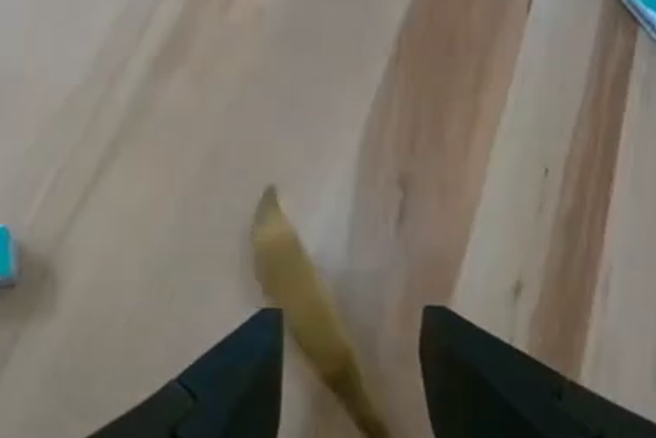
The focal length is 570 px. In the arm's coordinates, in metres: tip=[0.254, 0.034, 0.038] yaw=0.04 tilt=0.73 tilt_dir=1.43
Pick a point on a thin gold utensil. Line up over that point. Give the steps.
Thin gold utensil: pixel (294, 291)
Going straight down, the gripper lands at: (316, 372)
Error right in the image: about -0.006 m
Error up in the image: about 0.022 m
Image right, in the arm's axes = (cos(yaw), sin(yaw)) = (cos(0.04), sin(0.04)) = (0.999, 0.040)
Image up, in the arm's axes = (-sin(yaw), cos(yaw)) = (-0.040, 0.999)
Move = error right * image right + error up * image up = -0.006 * (0.999, 0.040) + 0.022 * (-0.040, 0.999) = (-0.007, 0.022) m
Goal = tip + move = (0.254, 0.034) + (-0.007, 0.022) = (0.247, 0.056) m
Length of the move = sqrt((-0.007)^2 + 0.022^2) = 0.023 m
Already lined up (within 0.02 m)? 0.023 >= 0.02, so no
